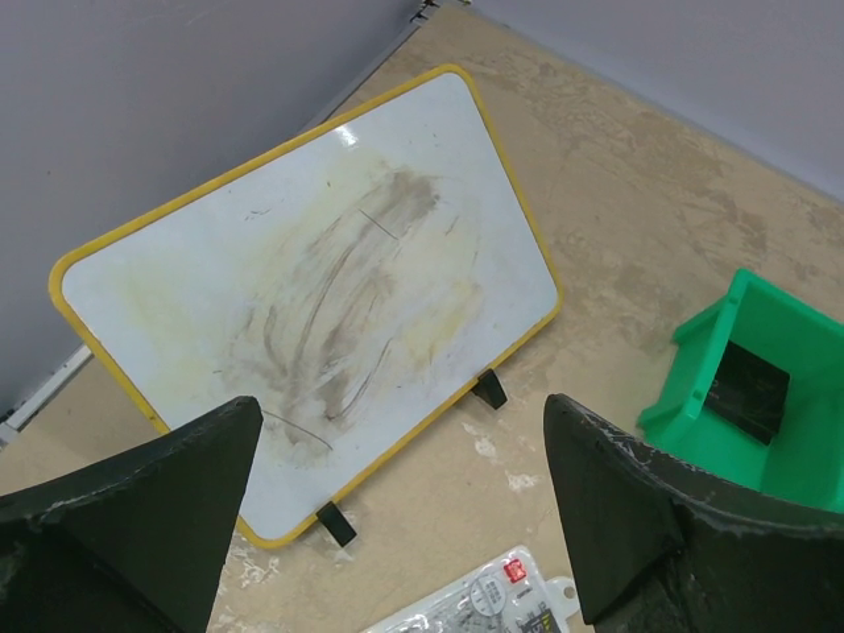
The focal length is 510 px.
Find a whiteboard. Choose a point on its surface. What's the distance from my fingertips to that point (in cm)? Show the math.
Where the fingertips would meet: at (400, 407), depth ≈ 14.8 cm
Whiteboard: at (330, 264), depth ≈ 32.8 cm
Forward = object depth - fingertip depth = 32.8 - 14.8 = 18.0 cm
Right of the fingertips ≈ -5.5 cm
Down from the fingertips ≈ -6.1 cm
Straight-line distance = sqrt(forward^2 + right^2 + down^2) = sqrt(18.0^2 + (-5.5)^2 + (-6.1)^2) = 19.8 cm
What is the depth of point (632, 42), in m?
0.575
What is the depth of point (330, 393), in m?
0.334
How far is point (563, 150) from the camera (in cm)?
53.7
